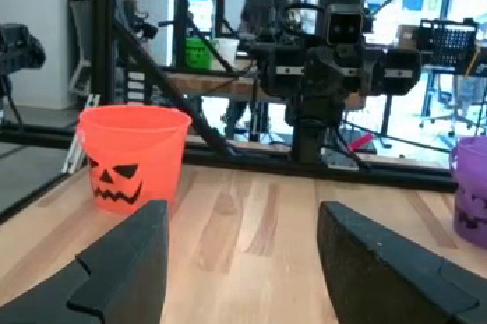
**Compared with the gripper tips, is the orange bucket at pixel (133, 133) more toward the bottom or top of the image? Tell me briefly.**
The orange bucket at pixel (133, 133) is nearer the top of the image than the gripper tips.

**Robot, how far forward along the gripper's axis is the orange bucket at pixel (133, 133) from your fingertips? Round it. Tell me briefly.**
Around 0.41 m to go.

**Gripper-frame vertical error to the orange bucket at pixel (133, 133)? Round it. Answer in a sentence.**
Move the gripper 0.11 m down.

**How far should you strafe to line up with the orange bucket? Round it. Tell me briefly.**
Looks like 0.10 m to the left.

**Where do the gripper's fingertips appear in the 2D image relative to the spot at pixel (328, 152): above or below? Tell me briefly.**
In the 2D image, the gripper's fingertips are below the spot at pixel (328, 152).

